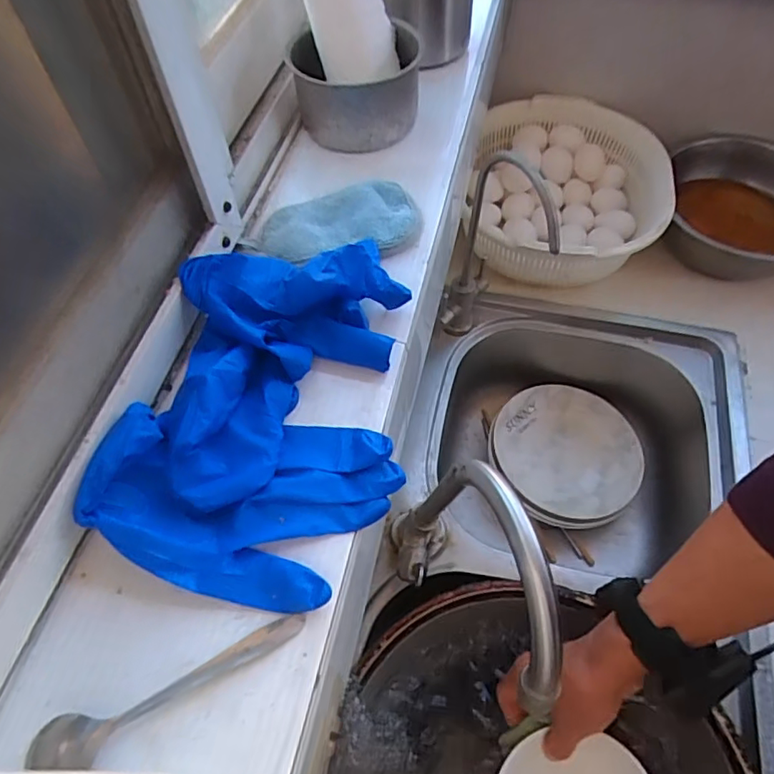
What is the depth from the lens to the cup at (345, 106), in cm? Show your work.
Edge pixels: (286, 59), (418, 59)
Actual size parallel to the image plane ≈ 10.9 cm
Apparent size = 418 - 286 = 132 px
Focal length ≈ 570 px
Distance = focal length * actual size / apparent size = 570 * 10.9 / 132 = 47.1 cm
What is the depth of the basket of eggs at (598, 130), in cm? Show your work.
Edge pixels: (475, 168), (671, 168)
Actual size parallel to the image plane ≈ 27.4 cm
Apparent size = 671 - 475 = 196 px
Distance = focal length * actual size / apparent size = 570 * 27.4 / 196 = 79.7 cm
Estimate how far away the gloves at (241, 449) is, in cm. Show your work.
Edge pixels: (241, 252), (241, 606)
Actual size parallel to the image plane ≈ 19.6 cm
Apparent size = 606 - 252 = 354 px
Distance = focal length * actual size / apparent size = 570 * 19.6 / 354 = 31.6 cm
